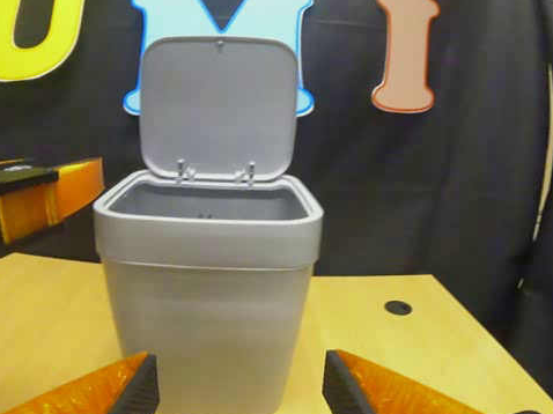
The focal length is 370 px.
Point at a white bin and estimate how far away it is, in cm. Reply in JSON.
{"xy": [219, 108], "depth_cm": 44.2}
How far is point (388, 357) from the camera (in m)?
0.474
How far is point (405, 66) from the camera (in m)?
0.636
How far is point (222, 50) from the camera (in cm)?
40.5
